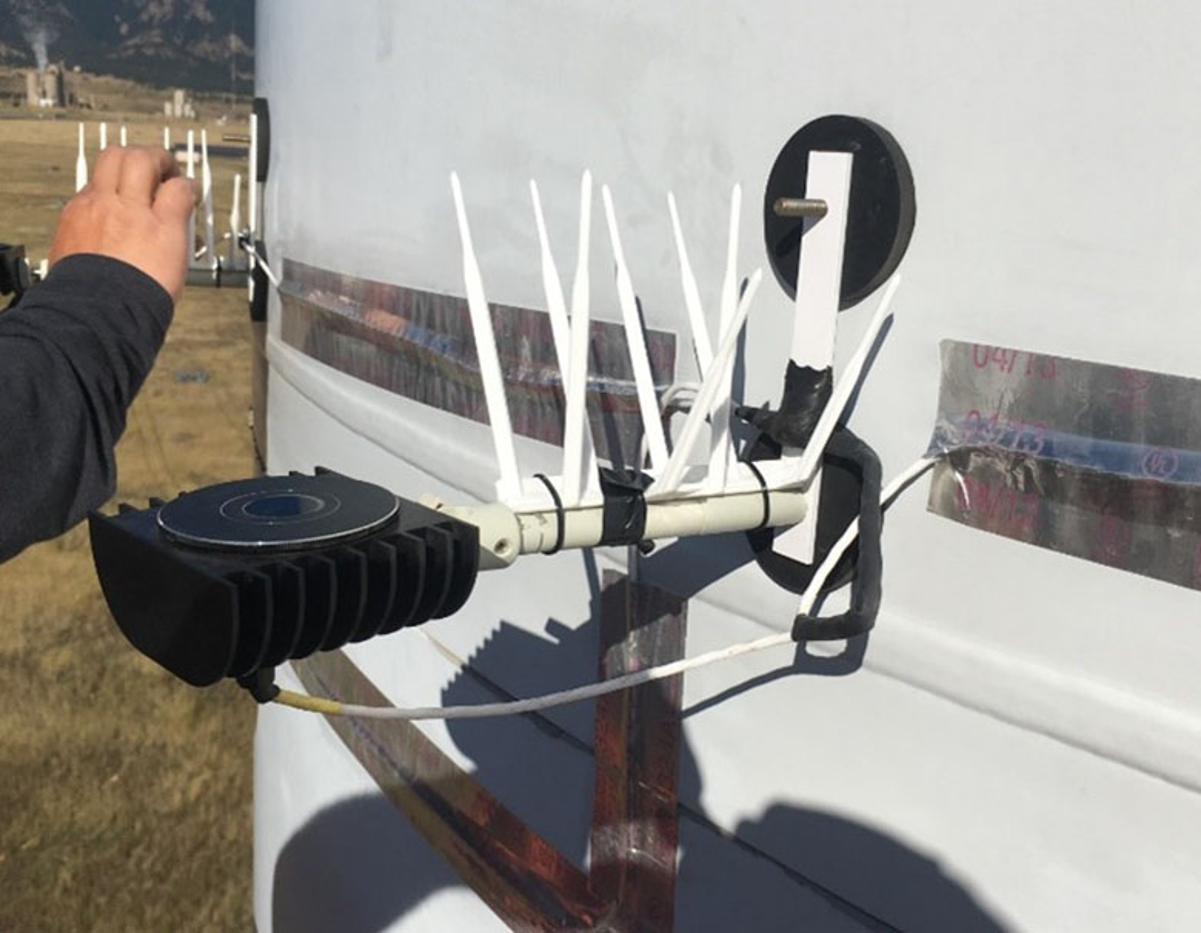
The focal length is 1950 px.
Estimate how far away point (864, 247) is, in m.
0.788
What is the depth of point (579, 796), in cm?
101.7
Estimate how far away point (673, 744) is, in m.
0.940
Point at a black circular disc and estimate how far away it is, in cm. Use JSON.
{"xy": [276, 513], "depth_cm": 66.7}
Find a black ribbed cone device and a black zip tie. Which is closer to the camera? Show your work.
Black ribbed cone device: at (277, 571), depth ≈ 63.6 cm
Black zip tie: at (556, 514), depth ≈ 74.5 cm
Compare the depths: 63.6 < 74.5
Closer: black ribbed cone device
